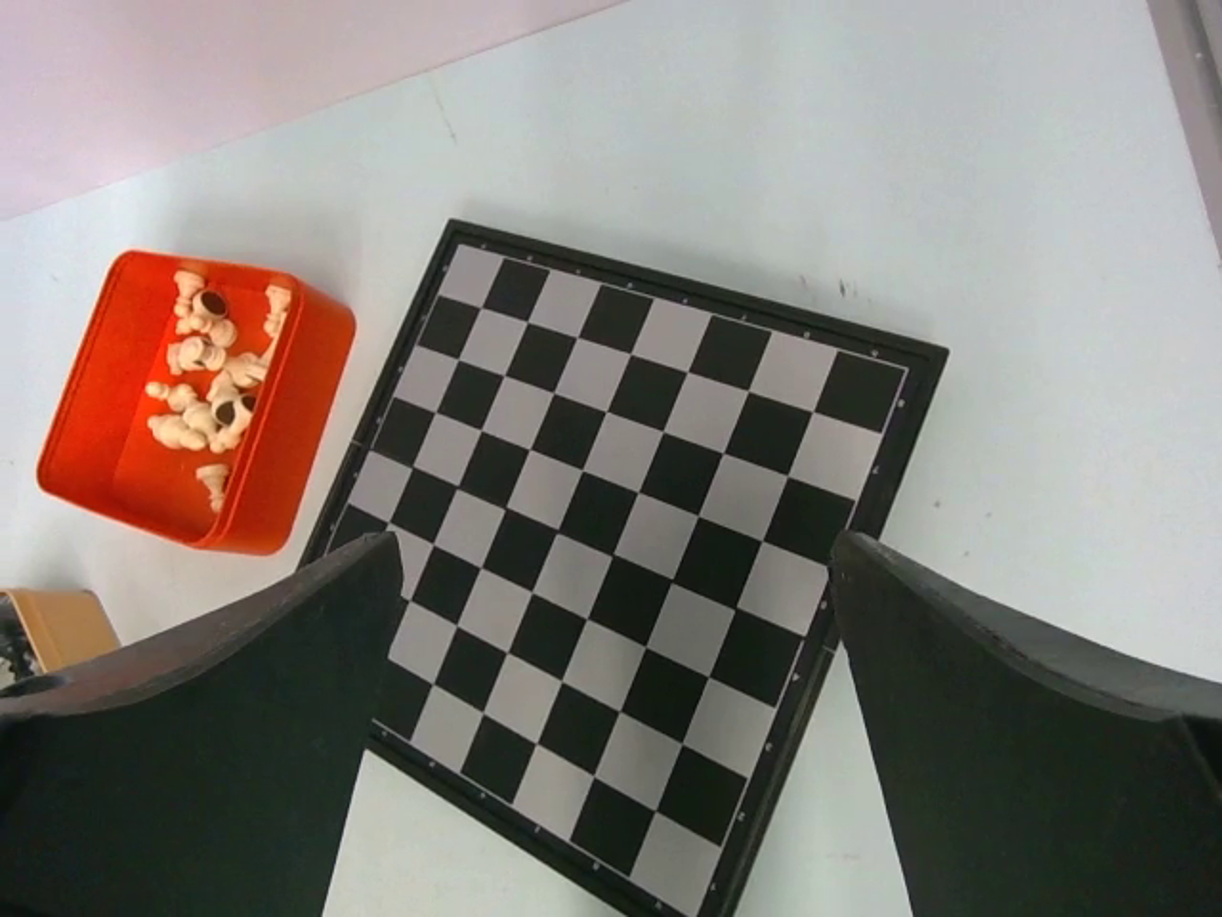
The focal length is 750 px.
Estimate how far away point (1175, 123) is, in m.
0.36
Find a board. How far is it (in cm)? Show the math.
Pixel: (617, 459)
Endpoints: (485, 821), (693, 283)
Size in pixels = sqrt((693 - 485)**2 + (821 - 283)**2) = 577 px
True size ~ 31.1 cm
Depth = focal length * true size / size in pixels = 750 * 31.1 / 577 = 40.4 cm
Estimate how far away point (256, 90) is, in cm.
54.3
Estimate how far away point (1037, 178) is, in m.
0.38
